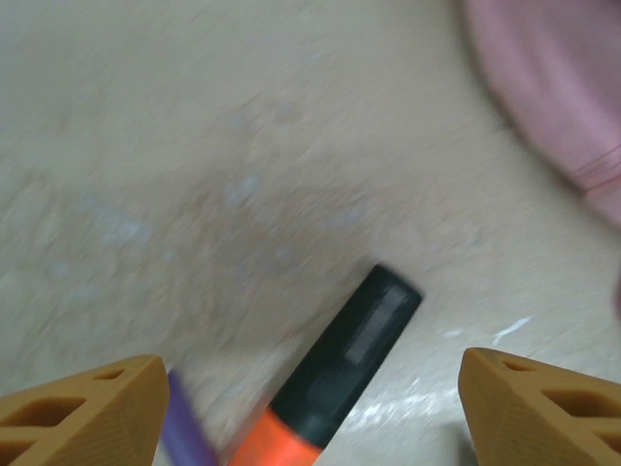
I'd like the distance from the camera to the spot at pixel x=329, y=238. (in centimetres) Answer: 16.1 cm
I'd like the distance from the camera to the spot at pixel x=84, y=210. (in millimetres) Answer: 157 mm
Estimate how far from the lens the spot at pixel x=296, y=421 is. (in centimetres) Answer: 14.0 cm
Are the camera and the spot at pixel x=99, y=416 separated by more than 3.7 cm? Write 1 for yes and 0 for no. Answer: 1
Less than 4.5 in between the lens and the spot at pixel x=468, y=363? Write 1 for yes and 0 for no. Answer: 1
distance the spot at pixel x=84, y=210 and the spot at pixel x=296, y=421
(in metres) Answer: 0.120 m
